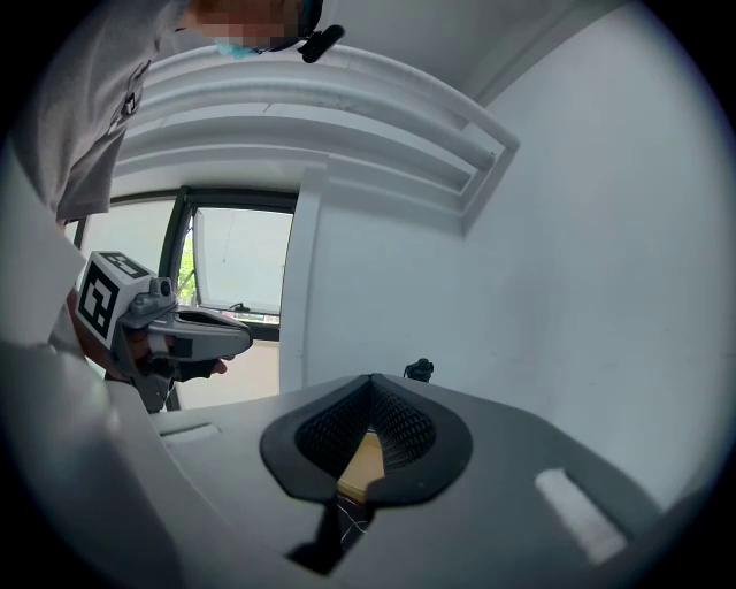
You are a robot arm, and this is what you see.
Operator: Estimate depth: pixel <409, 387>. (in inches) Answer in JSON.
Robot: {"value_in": 3.4}
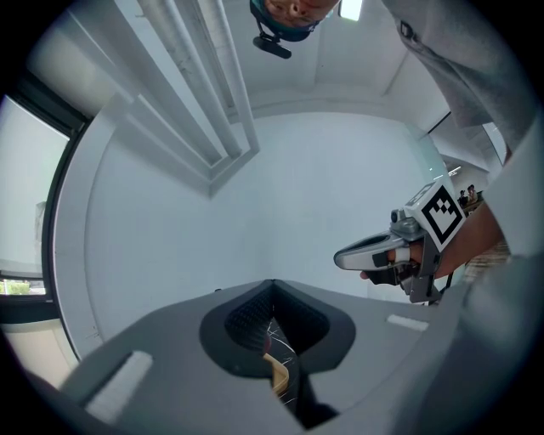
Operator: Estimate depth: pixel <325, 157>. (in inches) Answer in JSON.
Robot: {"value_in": 44.6}
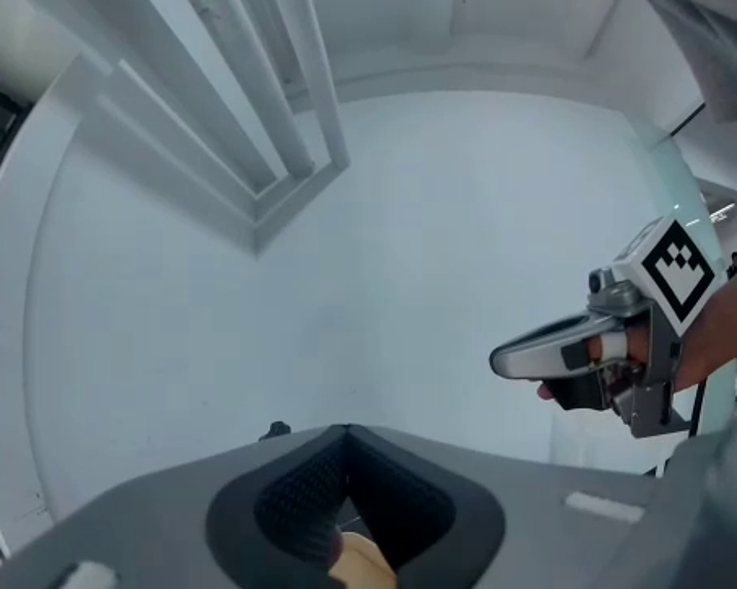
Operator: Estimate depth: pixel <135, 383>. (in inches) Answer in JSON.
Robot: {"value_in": 16.8}
